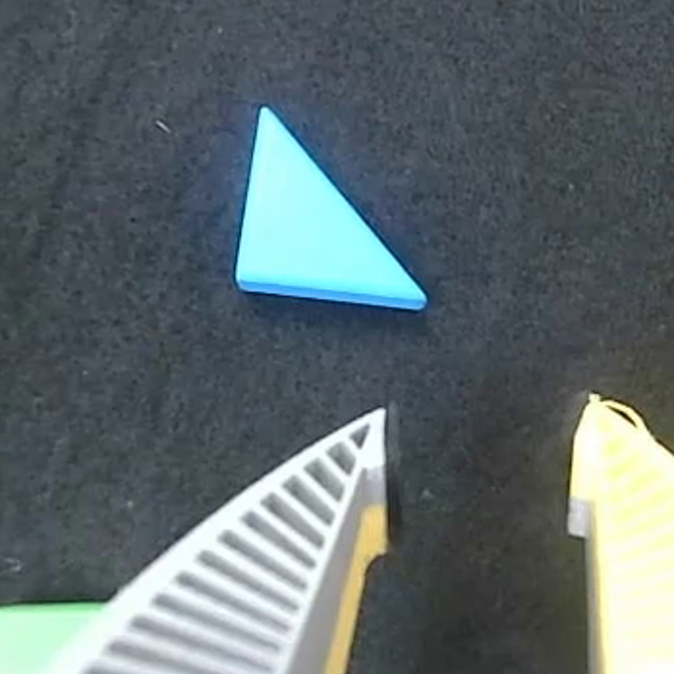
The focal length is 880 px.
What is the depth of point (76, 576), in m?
0.147
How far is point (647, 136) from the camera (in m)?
0.181
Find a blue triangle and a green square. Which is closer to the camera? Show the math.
Blue triangle: at (306, 246), depth ≈ 15.7 cm
Green square: at (28, 636), depth ≈ 13.6 cm
Comparison: 13.6 < 15.7
Closer: green square
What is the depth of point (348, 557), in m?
0.109
